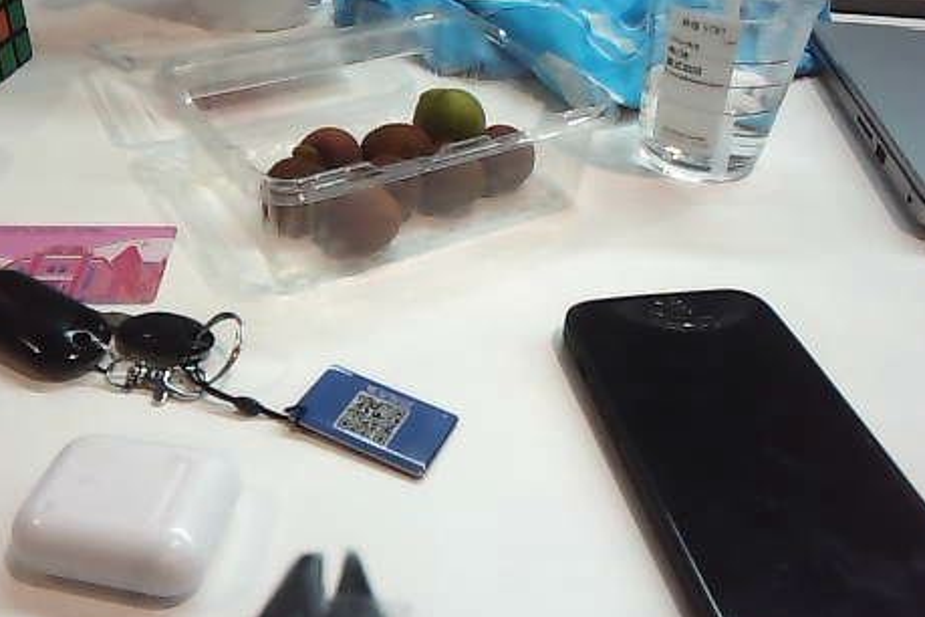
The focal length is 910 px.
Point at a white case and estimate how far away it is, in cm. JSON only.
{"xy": [123, 513], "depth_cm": 24.7}
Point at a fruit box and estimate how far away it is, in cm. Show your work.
Pixel: (383, 142)
Opposite edges: (137, 171), (591, 131)
Size in the image = sqrt((591 - 137)^2 + (171 - 131)^2) = 456 px
Actual size ≈ 21.4 cm
Distance = focal length * actual size / size in the image = 910 * 21.4 / 456 = 42.7 cm
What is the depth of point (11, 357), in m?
0.324
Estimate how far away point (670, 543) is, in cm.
26.2
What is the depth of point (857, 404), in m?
0.324
